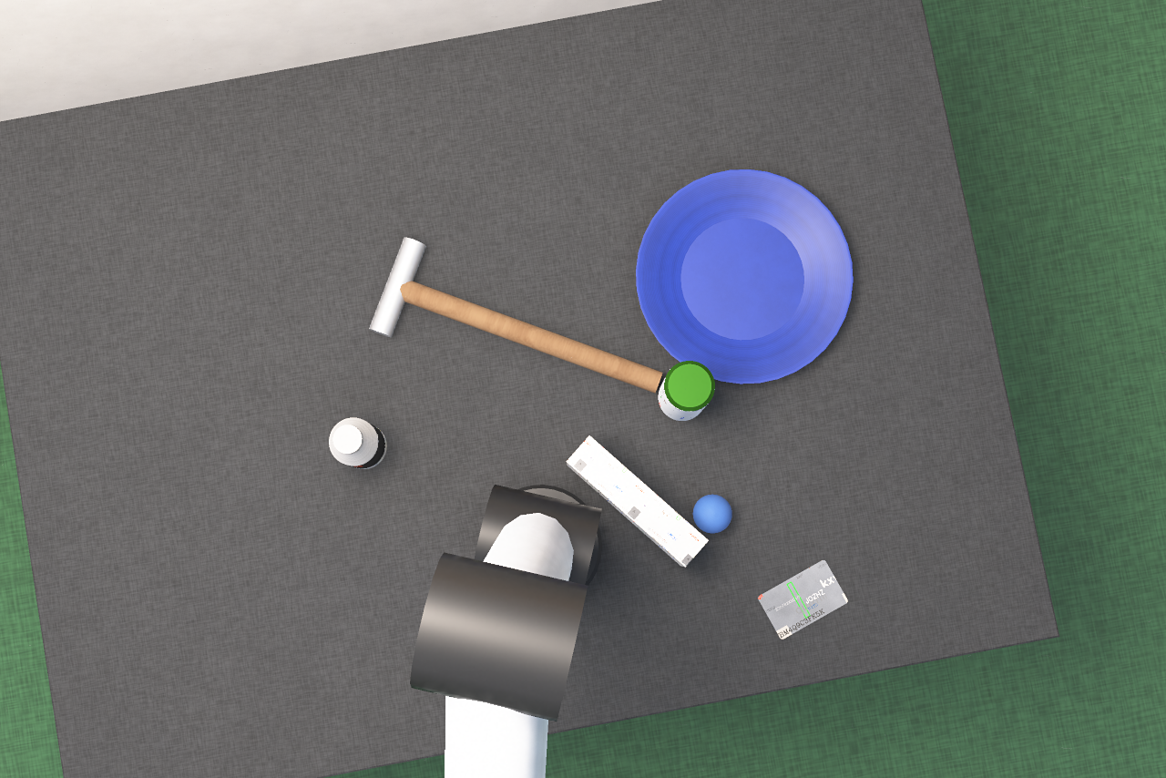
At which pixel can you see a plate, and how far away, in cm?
(744, 275), 173.2 cm

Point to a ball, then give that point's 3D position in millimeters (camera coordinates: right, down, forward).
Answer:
[712, 514], at (141, 136, 1667)

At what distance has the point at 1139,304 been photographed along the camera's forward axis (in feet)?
7.93

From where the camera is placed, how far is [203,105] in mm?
1756

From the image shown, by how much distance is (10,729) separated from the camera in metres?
2.35

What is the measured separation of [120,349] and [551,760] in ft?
3.25

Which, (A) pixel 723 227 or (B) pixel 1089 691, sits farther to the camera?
(B) pixel 1089 691

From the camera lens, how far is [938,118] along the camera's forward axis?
1.75 m

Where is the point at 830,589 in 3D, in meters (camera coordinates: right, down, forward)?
(0.273, 0.222, 1.701)

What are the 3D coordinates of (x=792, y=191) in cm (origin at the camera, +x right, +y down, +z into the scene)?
(23.4, -22.1, 172.5)

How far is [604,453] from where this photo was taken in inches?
64.21

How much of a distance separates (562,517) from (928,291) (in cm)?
52.6

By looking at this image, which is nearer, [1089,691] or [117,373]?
[117,373]

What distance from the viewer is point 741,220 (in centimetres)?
173.8

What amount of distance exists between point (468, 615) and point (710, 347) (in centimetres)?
69.2

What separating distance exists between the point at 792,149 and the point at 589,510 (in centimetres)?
51.0

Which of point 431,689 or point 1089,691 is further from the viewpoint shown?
point 1089,691

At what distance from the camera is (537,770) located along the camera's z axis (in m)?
1.18

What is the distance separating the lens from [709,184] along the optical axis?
1726 mm
